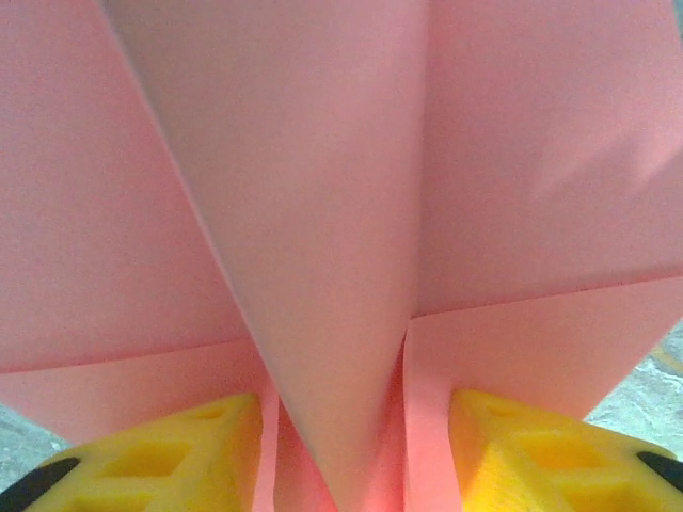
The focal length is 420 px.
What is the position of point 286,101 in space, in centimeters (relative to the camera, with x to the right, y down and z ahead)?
(-0.9, -2.3, 6.2)

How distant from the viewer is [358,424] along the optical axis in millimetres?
87

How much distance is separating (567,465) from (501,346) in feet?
0.08

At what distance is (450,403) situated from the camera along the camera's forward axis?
0.304 feet

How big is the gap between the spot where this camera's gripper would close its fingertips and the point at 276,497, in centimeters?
2.6

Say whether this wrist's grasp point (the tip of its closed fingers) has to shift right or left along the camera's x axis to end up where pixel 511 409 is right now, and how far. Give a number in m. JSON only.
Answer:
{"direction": "right", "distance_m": 0.030}

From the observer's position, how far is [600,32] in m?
0.07

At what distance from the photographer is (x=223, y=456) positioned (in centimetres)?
6.9

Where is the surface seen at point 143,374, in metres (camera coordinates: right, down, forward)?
(-0.046, 0.027, 0.093)

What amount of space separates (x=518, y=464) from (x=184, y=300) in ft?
0.23

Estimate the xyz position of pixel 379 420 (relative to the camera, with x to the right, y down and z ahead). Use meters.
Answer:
(0.007, 0.036, 0.091)

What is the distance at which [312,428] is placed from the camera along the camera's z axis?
0.08 m

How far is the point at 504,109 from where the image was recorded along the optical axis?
80 mm

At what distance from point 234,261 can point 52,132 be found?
1.87 inches

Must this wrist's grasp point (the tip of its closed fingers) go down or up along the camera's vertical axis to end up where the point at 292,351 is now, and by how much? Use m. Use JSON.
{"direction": "up", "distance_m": 0.018}

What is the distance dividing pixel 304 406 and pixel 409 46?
0.07 metres

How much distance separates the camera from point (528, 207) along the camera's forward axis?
8.6 centimetres

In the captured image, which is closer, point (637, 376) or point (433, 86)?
point (433, 86)

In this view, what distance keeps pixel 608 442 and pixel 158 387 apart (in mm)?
89

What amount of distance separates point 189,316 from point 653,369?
4.21 inches

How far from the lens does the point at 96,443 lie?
2.73 inches

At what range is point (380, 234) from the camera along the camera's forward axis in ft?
0.26

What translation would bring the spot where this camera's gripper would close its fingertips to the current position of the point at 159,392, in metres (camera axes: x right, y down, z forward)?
(-0.044, -0.004, 0.001)

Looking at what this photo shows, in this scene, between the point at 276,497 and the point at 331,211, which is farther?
the point at 276,497
